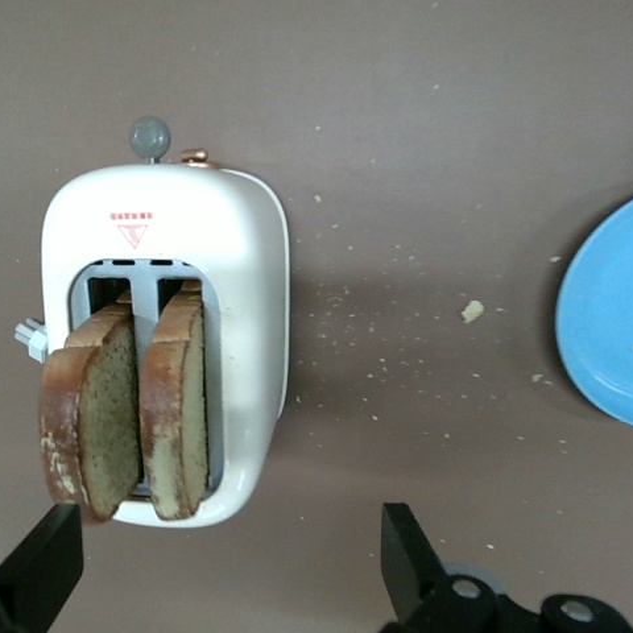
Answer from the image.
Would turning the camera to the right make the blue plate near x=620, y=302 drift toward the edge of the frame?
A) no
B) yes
A) no
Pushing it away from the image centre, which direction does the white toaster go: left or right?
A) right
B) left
B) left
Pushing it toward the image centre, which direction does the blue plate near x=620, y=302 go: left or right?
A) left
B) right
A) left
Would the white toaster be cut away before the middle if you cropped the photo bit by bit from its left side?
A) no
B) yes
B) yes
